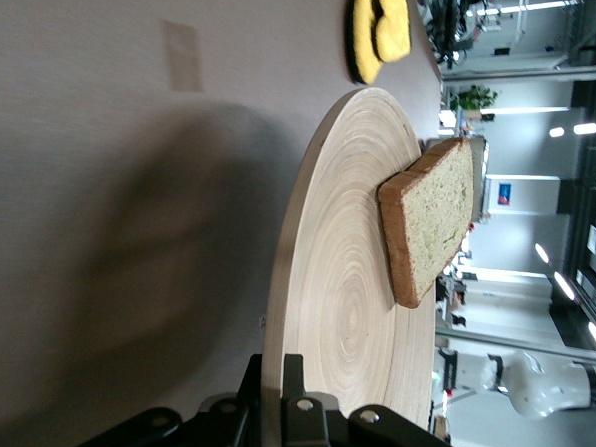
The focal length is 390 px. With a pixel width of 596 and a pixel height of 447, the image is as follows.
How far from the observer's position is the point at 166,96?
0.578 ft

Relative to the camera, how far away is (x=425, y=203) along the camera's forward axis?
0.30 m

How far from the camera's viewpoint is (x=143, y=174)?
0.546 feet

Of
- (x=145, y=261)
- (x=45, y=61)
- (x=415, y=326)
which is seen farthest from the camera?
(x=415, y=326)

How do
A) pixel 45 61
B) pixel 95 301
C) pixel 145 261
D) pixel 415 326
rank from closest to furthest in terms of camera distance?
pixel 45 61
pixel 95 301
pixel 145 261
pixel 415 326

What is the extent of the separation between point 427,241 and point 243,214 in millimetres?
159

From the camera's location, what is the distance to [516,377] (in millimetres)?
1086

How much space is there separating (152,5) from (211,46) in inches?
1.67

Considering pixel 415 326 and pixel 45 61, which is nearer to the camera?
pixel 45 61

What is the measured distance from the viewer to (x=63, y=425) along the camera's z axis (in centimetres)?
13.8

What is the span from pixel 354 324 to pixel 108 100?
194mm

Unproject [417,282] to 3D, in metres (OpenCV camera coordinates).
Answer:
(0.095, 0.047, 0.307)

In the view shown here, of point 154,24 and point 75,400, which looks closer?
point 75,400

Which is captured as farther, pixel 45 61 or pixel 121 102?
pixel 121 102

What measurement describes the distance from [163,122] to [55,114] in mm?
51

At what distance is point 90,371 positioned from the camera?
0.483ft

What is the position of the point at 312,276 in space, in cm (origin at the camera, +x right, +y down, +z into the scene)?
(0.7, 2.7, 19.9)

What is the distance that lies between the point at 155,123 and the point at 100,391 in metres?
0.11

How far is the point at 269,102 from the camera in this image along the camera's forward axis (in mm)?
266

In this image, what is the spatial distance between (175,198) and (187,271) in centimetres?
3.8

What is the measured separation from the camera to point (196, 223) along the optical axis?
0.659 ft

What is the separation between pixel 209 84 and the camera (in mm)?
204

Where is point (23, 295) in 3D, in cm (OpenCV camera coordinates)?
(-8.8, 2.3, 12.3)
